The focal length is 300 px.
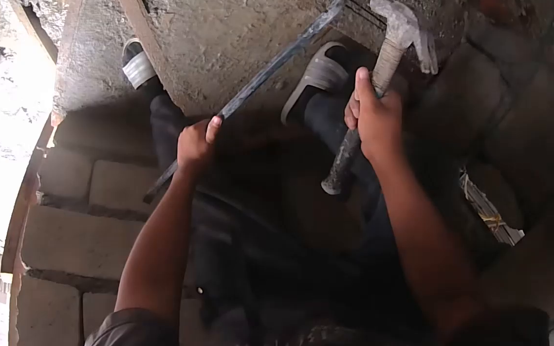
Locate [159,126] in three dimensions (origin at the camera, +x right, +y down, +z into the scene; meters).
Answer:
(-0.325, -0.120, 0.770)

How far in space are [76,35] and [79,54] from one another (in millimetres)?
66

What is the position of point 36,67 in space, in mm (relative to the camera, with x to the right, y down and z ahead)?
(-1635, -638, 1429)

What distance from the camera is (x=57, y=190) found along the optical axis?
67.2 cm

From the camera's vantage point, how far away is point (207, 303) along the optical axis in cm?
49.8

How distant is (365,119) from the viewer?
14.49 inches

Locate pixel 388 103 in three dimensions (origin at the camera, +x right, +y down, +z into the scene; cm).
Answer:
(14.6, -8.9, 36.3)

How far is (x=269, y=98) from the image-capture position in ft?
2.72

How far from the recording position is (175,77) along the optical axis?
0.70m

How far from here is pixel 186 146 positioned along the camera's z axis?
55.3 centimetres

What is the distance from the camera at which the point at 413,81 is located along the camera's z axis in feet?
2.37

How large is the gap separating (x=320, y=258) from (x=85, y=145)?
780mm

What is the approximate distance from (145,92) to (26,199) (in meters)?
0.57

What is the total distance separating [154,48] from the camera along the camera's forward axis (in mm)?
627

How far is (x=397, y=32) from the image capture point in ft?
0.98

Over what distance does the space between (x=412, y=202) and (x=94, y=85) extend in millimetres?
971
